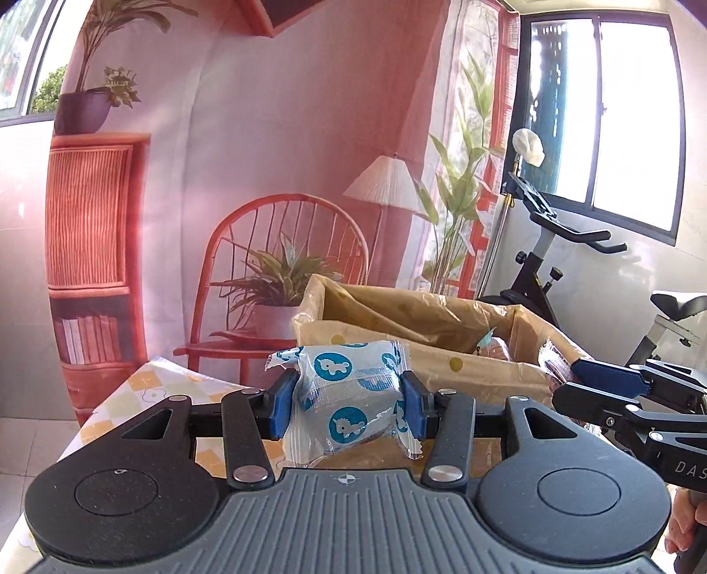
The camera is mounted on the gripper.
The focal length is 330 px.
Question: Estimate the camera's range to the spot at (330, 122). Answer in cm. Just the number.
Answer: 63.1

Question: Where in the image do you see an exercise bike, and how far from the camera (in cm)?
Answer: (532, 279), 115.3 cm

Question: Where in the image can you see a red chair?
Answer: (245, 345)

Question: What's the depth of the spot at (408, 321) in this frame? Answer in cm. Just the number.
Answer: 43.1

